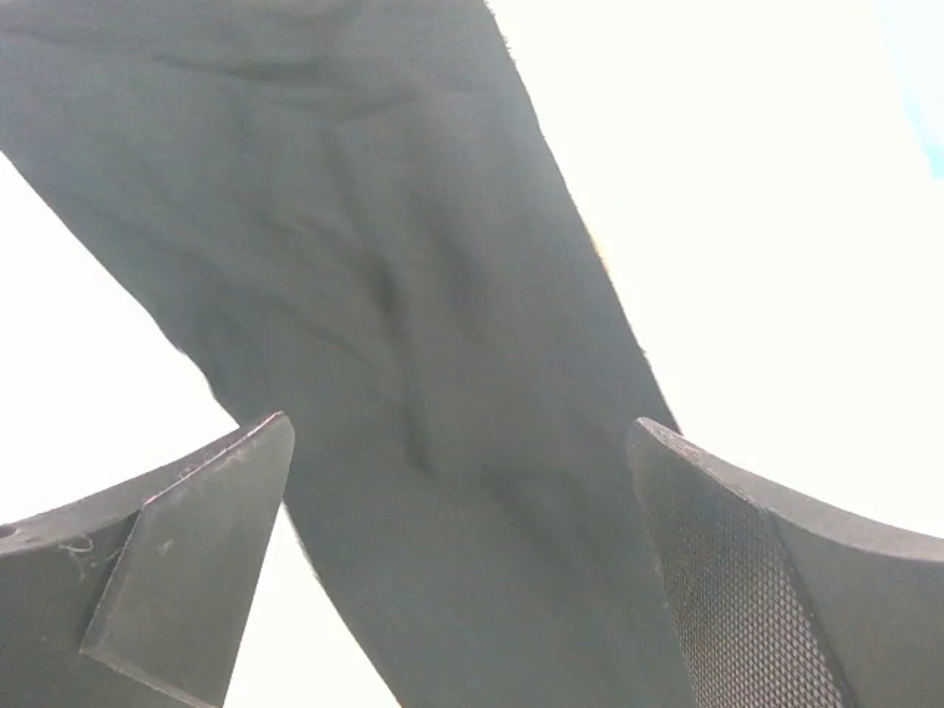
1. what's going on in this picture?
a gripper with two dark fingers is over a wrinkled dark grey cloth lying on a bright white surface.
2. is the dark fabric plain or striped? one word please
plain
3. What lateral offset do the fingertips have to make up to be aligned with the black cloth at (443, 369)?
left: 0.8 cm
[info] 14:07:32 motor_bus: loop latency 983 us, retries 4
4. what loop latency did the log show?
983 us
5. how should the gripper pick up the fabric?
pinch a raised fold between the fingers and lift it slowly.
